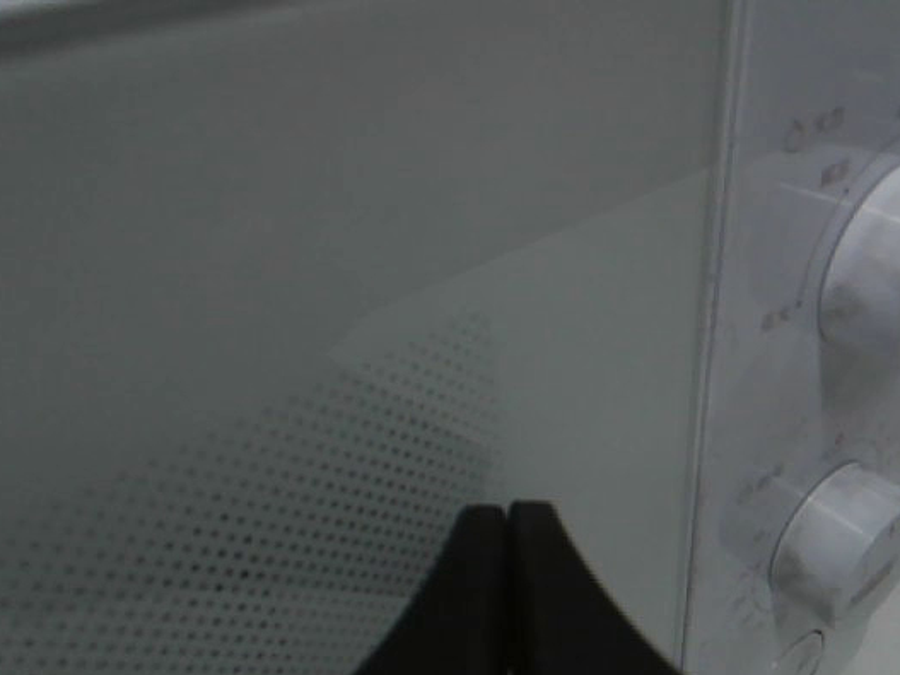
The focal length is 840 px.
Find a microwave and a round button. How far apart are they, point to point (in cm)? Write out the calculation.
Microwave: pixel (330, 274), depth ≈ 9.1 cm
Round button: pixel (851, 542), depth ≈ 15.5 cm
Difference in the image plane ≈ 9.2 cm
Depth difference = 15.5 - 9.1 = 6.4 cm
Straight-line distance = sqrt(difference in the image plane^2 + depth difference^2) = sqrt(9.2^2 + 6.4^2) = 11.2 cm
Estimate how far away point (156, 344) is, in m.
0.082
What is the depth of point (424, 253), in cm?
9.8
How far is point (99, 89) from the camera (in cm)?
7.1
